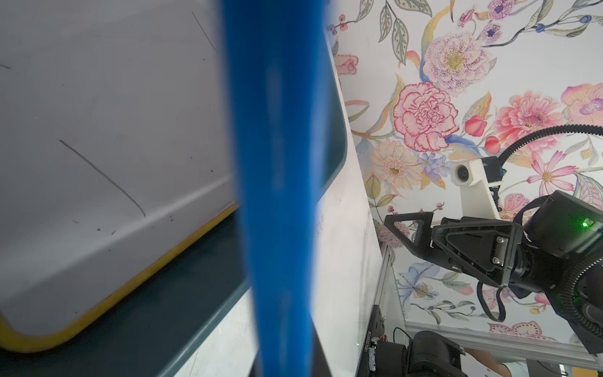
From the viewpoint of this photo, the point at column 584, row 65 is 18.2 in away.
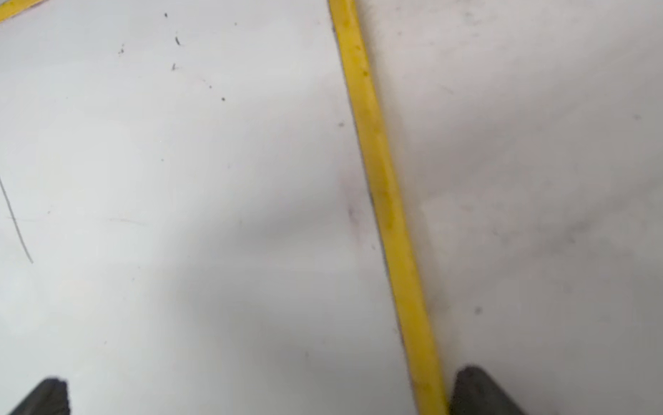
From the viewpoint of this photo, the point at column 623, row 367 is 3.8 in away.
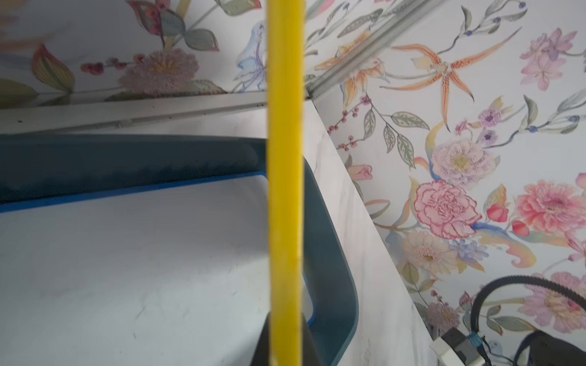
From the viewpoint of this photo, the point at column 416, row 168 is 25.2 in away.
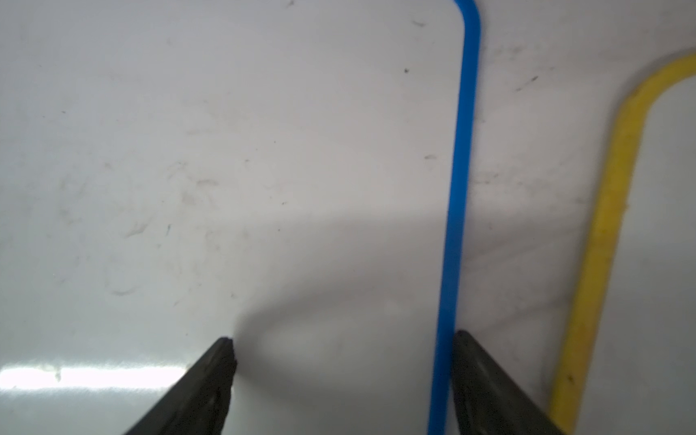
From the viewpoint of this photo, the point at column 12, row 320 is 3.7 in away.
